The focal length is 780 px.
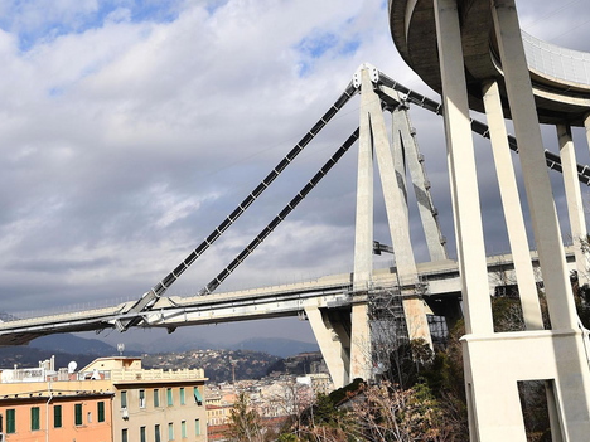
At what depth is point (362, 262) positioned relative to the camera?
1759 inches

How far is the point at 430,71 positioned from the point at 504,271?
1881cm

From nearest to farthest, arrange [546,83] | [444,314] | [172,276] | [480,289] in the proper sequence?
[480,289], [546,83], [444,314], [172,276]

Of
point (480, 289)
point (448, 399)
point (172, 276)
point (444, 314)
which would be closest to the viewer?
point (480, 289)

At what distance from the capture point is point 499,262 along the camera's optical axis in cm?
4359

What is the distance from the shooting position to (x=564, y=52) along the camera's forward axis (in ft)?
123

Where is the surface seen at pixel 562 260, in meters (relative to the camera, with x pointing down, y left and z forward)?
(1.03, -7.31, 22.07)

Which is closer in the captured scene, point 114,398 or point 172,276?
point 114,398

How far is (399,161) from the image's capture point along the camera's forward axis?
4709 cm

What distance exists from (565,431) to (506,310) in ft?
51.0

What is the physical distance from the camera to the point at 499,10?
77.2ft

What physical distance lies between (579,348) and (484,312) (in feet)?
8.09

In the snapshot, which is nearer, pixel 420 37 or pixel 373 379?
pixel 420 37

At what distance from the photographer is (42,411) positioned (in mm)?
35628

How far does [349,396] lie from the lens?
122 ft

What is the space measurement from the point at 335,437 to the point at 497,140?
13.3m

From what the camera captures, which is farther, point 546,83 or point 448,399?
point 546,83

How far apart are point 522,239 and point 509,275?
20.9 meters

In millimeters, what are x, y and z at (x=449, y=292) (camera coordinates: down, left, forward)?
(3713, -8071, 42085)

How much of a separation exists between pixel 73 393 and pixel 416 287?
1818 cm

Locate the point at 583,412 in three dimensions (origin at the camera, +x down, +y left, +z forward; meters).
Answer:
(4.85, -7.32, 20.89)

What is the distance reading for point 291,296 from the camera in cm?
4941

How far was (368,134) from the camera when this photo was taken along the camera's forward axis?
151 feet
